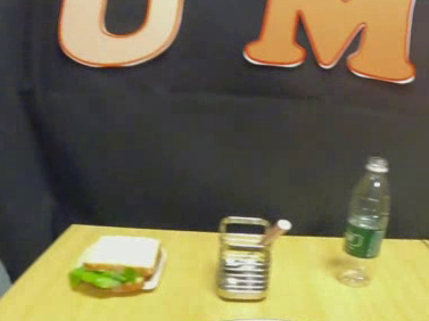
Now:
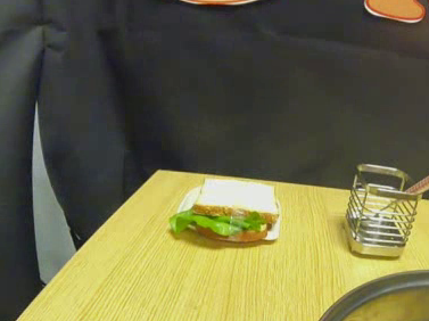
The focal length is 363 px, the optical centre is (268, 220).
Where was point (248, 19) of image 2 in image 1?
[141, 79]
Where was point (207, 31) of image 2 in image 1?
[106, 93]
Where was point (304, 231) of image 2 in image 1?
[181, 279]
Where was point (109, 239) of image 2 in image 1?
[22, 291]
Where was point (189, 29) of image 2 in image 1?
[91, 91]
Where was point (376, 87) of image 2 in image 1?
[261, 132]
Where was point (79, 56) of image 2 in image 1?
[0, 120]
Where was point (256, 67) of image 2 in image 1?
[151, 123]
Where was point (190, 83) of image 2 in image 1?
[96, 141]
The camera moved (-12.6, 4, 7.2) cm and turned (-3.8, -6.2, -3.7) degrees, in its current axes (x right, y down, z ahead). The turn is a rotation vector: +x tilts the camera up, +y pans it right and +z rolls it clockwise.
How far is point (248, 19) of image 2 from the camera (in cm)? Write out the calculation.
Same point in image 1: (141, 79)
Lens distortion: too large to triangulate
Estimated depth ≈ 57.4 cm
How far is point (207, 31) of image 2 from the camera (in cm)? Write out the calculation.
Same point in image 1: (106, 93)
Lens distortion: too large to triangulate
Estimated depth ≈ 58.7 cm
